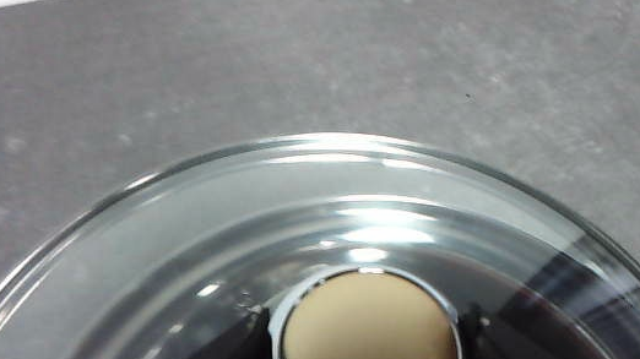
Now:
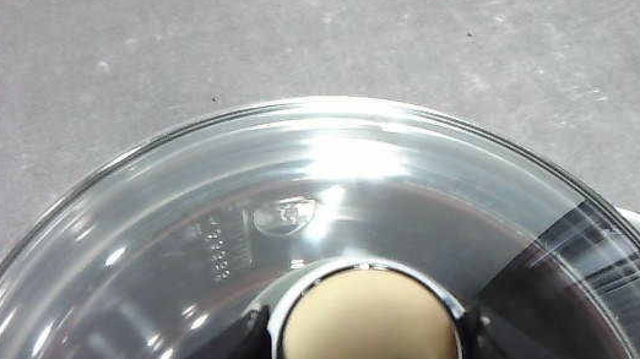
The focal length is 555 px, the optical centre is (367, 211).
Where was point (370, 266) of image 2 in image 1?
moved
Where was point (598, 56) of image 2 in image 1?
[591, 110]
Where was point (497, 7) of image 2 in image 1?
[492, 68]
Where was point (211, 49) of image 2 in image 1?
[226, 119]
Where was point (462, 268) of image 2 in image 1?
hidden
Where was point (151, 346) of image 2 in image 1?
out of view
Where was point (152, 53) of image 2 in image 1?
[171, 125]
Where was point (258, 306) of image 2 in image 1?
moved
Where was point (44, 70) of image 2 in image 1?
[69, 145]
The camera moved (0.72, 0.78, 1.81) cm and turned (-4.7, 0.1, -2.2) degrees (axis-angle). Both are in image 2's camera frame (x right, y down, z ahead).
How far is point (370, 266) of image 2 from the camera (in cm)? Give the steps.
In image 1: it moved, so can't triangulate
Depth ≈ 12.3 cm
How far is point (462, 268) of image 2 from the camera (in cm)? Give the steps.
In image 1: hidden, so can't triangulate
Depth ≈ 19.1 cm
